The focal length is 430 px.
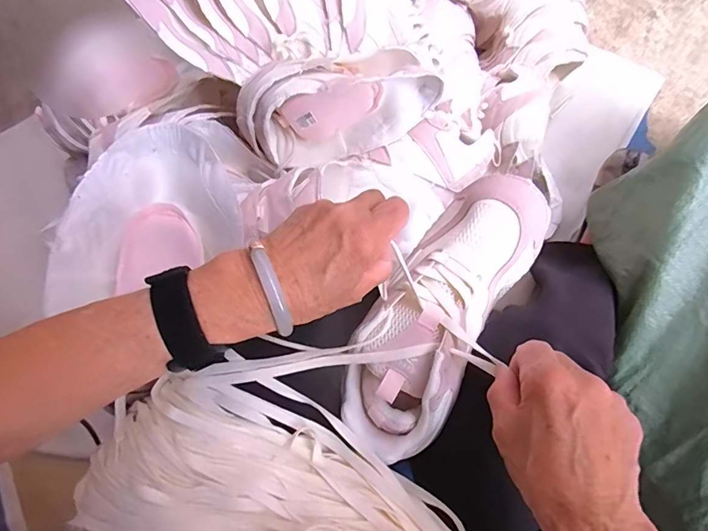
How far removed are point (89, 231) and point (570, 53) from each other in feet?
2.473

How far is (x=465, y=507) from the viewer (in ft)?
1.073

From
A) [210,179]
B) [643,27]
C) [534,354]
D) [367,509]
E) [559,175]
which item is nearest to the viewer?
[534,354]

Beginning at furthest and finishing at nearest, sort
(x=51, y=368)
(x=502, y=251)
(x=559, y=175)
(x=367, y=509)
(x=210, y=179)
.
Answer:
(x=559, y=175)
(x=210, y=179)
(x=502, y=251)
(x=367, y=509)
(x=51, y=368)

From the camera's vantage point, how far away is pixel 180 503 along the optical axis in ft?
1.030

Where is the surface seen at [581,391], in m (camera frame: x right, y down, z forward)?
(0.128, 0.071, 0.245)

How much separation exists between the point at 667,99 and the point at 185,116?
88.4 centimetres

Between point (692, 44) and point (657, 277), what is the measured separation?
697 mm

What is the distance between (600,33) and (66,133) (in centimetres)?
99.7

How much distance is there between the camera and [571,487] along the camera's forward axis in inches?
8.82

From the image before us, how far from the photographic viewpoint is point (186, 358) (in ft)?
0.844

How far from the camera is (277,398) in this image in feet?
1.134

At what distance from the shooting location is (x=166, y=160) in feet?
1.387

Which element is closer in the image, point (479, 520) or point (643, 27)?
point (479, 520)

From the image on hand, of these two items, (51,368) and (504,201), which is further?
(504,201)

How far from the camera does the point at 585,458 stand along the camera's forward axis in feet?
0.753

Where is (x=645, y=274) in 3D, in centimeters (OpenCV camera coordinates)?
(32.9, 1.0, 49.3)

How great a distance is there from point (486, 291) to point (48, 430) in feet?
1.021

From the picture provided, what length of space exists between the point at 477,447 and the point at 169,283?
0.261m

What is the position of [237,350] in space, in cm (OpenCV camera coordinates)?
(-9.1, 6.7, 33.9)

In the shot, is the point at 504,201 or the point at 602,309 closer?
the point at 504,201

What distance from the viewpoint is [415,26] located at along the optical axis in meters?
0.603

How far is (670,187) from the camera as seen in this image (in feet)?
1.607
